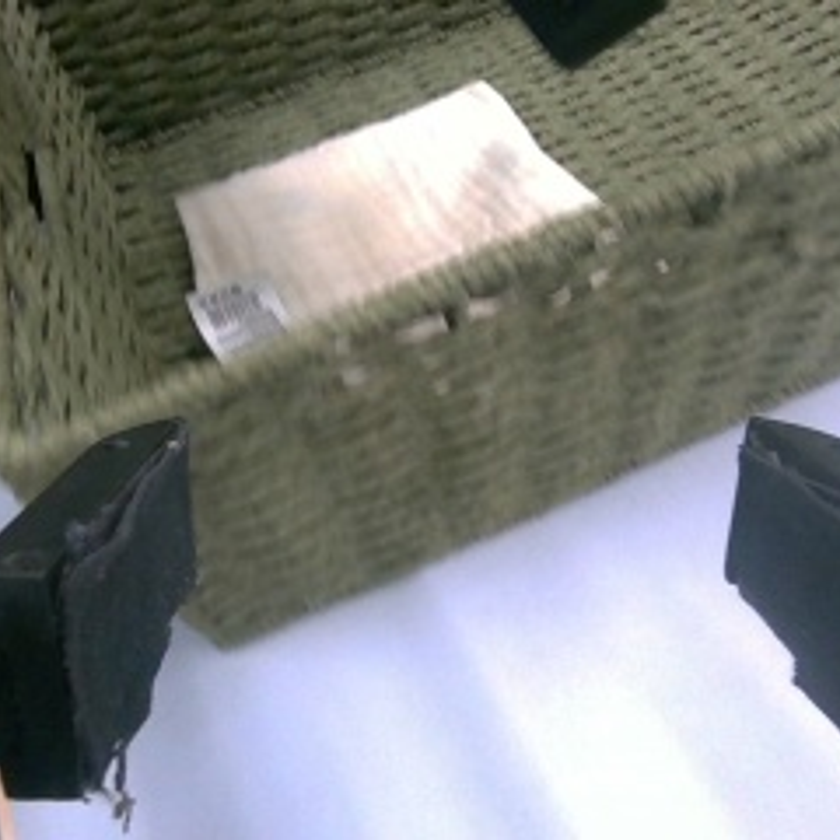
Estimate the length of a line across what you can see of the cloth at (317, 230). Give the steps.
Physical size ≈ 13.5 cm
Edge pixels: (197, 282), (535, 138)
Apparent size = √((535 - 197)² + (282 - 138)²) = 367 px
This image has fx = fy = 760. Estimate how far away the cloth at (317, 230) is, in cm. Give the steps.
Distance from the camera = focal length × physical size / apparent size = 760 × 13.5 / 367 = 28.0 cm
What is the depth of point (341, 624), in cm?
22.7
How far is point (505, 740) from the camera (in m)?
0.20
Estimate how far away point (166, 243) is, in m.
0.33
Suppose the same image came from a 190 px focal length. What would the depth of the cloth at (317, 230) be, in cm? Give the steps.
Distance from the camera = focal length × physical size / apparent size = 190 × 13.5 / 367 = 7.0 cm
